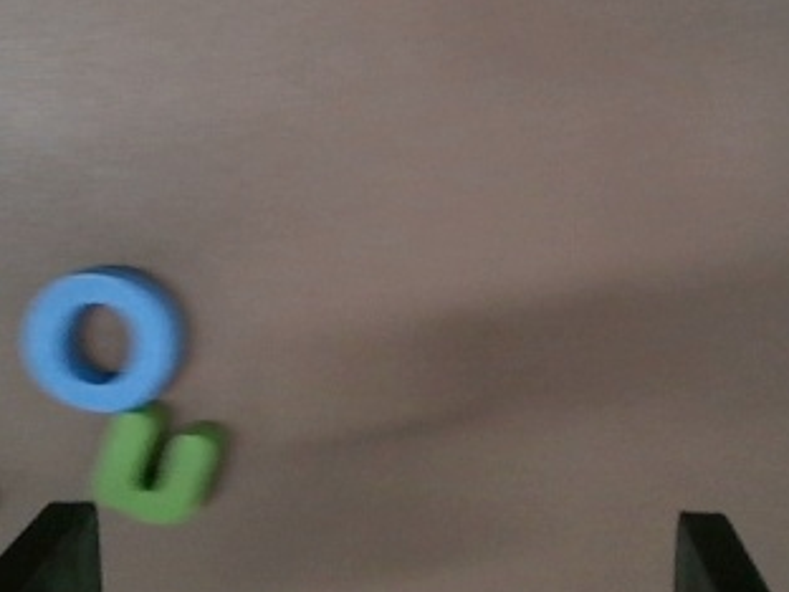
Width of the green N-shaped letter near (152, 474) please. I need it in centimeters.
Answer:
2.7 cm
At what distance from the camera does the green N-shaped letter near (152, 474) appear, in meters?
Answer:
0.229 m
